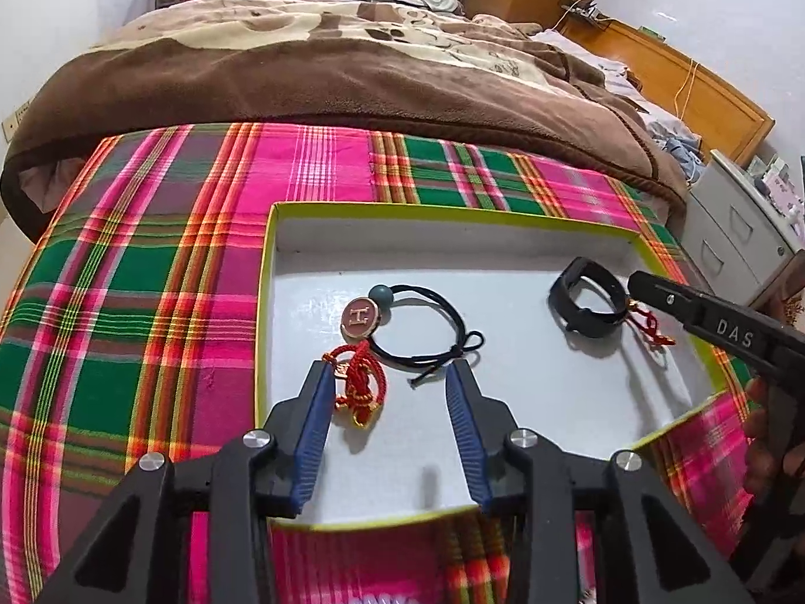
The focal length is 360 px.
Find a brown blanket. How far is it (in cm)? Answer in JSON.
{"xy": [232, 53], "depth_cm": 52.1}
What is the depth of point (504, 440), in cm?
7.8
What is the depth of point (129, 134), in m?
0.250
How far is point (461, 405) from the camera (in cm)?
9.9
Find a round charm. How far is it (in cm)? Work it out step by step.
Pixel: (362, 315)
Edge pixels: (341, 318), (379, 318)
Size in the image = 379 - 341 = 38 px
True size ~ 1.9 cm
Distance from the camera = focal length * true size / size in the image = 360 * 1.9 / 38 = 18.0 cm
